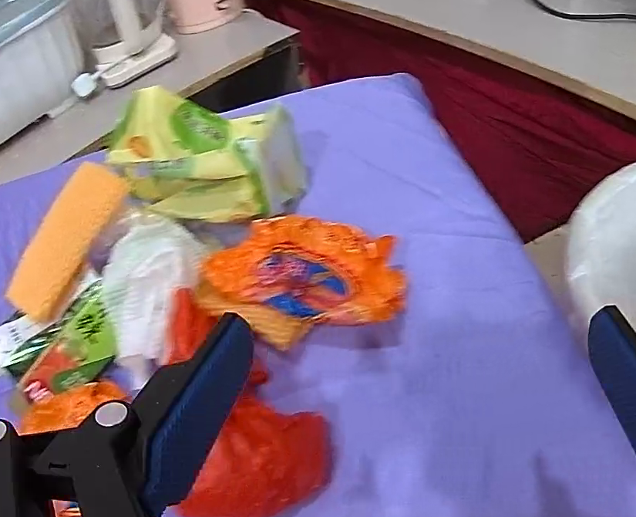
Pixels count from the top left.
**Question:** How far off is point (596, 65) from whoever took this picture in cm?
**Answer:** 41 centimeters.

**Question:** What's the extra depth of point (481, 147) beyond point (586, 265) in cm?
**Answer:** 41 centimeters.

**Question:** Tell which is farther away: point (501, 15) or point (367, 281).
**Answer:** Point (501, 15).

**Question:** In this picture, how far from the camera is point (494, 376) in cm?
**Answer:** 28 centimeters.

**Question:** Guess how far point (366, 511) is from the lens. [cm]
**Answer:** 25 centimeters.

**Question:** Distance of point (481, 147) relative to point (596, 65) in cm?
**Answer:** 29 centimeters.

